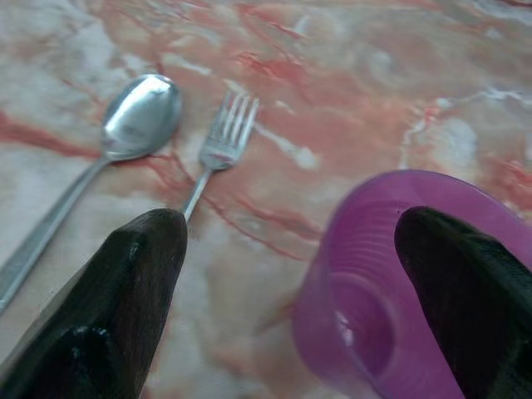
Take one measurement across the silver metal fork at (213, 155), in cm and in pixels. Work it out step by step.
Physical span ≈ 2.2 cm
Endpoints: (201, 150), (235, 165)
Span in the image = sqrt((235 - 201)^2 + (165 - 150)^2) = 37 px
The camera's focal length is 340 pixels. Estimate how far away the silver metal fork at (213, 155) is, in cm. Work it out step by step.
Depth = focal length * physical span / span in the image = 340 * 2.2 / 37 = 20.2 cm
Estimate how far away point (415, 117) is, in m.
0.255
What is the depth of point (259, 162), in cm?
20.7
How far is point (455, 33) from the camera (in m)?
0.332
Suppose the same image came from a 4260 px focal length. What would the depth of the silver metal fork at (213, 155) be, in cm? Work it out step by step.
Depth = focal length * physical span / span in the image = 4260 * 2.2 / 37 = 253.3 cm
